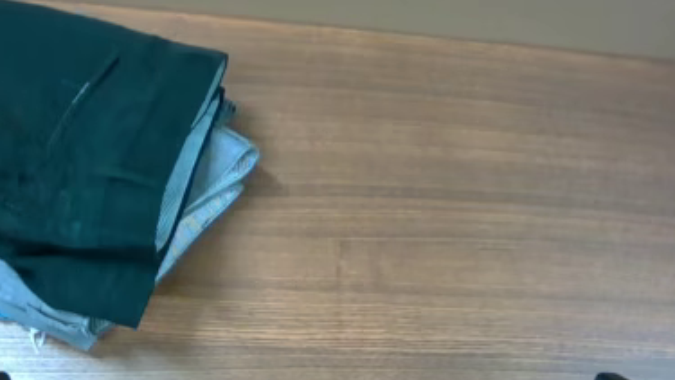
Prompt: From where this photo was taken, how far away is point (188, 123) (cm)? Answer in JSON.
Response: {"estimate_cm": 47.2}

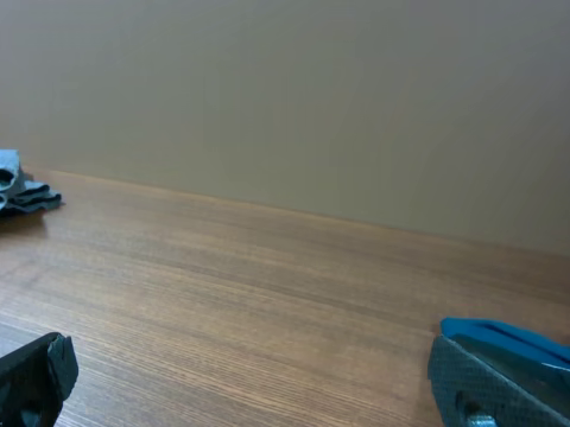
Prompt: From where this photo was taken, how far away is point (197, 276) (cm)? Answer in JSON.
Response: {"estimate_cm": 45.3}

